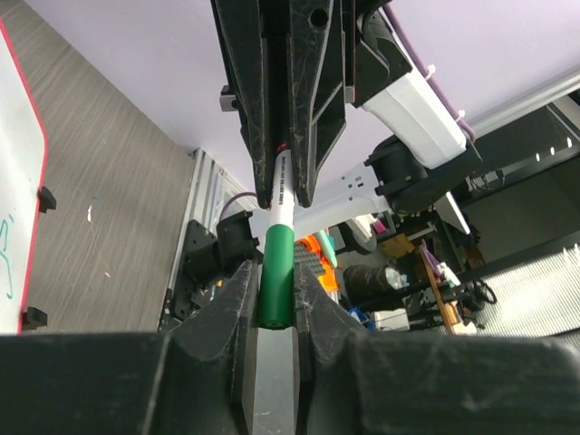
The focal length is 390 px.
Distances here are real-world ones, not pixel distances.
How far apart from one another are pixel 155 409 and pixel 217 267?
0.594 meters

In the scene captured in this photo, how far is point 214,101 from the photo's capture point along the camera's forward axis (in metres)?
0.765

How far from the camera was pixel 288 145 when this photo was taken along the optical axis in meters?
0.177

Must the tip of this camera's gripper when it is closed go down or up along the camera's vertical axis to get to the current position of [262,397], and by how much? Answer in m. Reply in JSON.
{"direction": "down", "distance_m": 0.291}

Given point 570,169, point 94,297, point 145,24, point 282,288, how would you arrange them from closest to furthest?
point 282,288, point 94,297, point 145,24, point 570,169

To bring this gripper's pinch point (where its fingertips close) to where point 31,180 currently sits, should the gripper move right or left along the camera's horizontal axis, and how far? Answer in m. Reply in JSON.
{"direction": "left", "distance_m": 0.274}

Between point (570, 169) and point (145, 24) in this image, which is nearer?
point (145, 24)

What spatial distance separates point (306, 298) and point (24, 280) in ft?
1.292

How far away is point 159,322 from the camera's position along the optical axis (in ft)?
1.805

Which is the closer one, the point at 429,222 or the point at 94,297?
the point at 94,297

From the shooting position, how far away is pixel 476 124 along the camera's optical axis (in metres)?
0.784

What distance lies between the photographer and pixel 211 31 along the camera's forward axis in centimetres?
66.9

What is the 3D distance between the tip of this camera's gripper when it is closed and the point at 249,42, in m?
0.099

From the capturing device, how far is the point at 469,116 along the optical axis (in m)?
0.789

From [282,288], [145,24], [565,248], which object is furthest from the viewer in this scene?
[565,248]

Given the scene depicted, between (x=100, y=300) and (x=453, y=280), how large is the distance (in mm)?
3111

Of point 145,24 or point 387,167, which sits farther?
point 145,24

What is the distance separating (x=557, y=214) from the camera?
137.51 inches

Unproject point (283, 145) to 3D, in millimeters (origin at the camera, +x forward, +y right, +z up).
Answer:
(177, -3, 32)

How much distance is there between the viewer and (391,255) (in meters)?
4.847

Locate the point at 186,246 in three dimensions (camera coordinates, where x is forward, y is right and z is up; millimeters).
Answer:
(660, -176, -50)

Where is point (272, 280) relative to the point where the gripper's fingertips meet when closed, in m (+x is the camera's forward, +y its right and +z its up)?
(-0.018, 0.001, -0.002)

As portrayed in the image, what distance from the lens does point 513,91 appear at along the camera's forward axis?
0.759 m

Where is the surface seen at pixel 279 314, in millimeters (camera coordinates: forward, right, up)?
(123, -3, -31)

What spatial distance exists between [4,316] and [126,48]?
20.34 inches

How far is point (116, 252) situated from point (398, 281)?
3171 mm

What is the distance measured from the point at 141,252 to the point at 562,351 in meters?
0.600
